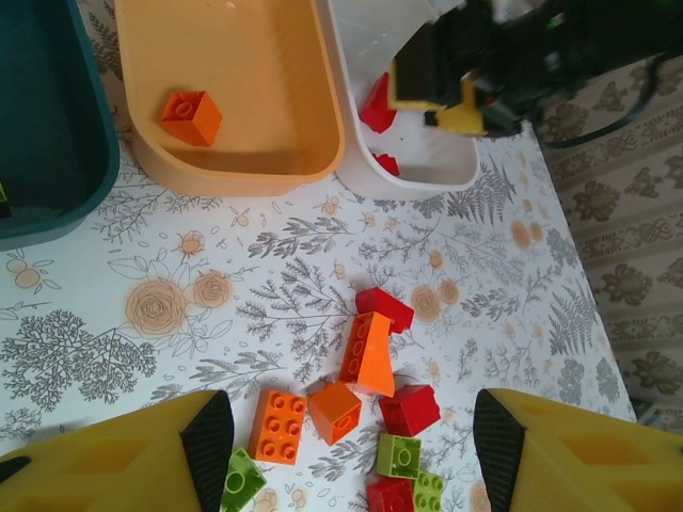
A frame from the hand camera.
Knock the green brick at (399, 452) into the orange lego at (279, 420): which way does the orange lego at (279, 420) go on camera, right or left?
left
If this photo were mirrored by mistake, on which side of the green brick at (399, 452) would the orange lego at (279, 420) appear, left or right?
right
